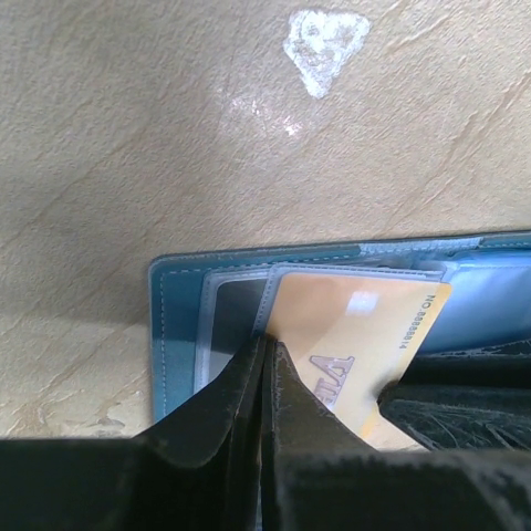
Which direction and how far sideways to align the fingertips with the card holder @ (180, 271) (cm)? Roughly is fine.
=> Left 2cm
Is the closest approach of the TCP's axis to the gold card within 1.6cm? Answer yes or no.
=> No
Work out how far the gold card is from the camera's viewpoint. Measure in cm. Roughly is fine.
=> 15cm
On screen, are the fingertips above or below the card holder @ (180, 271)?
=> Below
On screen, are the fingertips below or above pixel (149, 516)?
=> Above
